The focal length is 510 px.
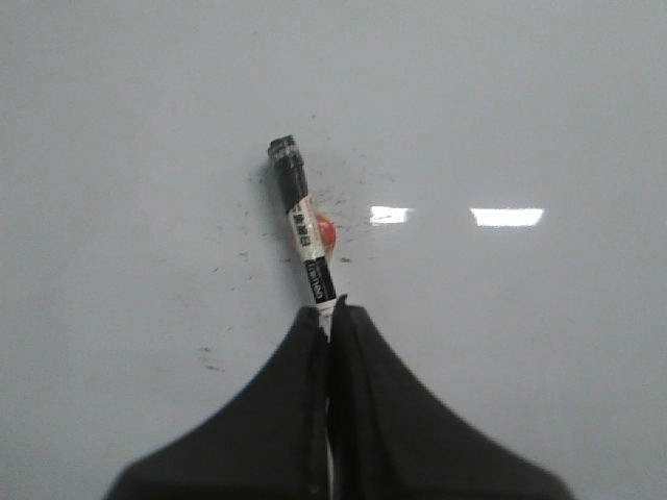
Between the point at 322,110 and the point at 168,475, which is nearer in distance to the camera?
the point at 168,475

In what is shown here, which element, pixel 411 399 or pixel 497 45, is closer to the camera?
pixel 411 399

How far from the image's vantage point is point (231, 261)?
0.341 metres

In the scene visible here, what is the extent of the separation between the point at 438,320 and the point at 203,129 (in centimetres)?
20.2

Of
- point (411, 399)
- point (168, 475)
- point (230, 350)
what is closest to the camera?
point (168, 475)

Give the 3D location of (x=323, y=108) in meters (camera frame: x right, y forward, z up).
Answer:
(-0.007, 0.345, 0.080)

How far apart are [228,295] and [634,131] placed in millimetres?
291

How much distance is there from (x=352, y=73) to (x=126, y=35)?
0.505 ft

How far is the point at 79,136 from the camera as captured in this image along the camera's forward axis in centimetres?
34.4

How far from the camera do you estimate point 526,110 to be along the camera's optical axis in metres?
0.346

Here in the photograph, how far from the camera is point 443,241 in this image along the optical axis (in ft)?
1.124

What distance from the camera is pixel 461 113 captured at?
346 millimetres

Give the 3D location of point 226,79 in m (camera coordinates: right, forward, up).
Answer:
(-0.073, 0.346, 0.099)

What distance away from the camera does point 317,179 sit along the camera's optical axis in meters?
0.343

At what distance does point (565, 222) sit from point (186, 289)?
256 mm

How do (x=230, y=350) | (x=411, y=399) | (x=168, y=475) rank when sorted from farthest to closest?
(x=230, y=350), (x=411, y=399), (x=168, y=475)

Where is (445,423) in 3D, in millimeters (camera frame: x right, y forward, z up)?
(15, 70, -27)

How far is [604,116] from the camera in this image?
34.5cm

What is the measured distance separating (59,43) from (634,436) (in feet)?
1.515

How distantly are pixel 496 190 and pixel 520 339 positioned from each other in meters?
0.100

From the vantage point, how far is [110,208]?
0.342 m

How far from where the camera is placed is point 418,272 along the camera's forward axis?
1.121 feet

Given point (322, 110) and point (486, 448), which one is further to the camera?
point (322, 110)
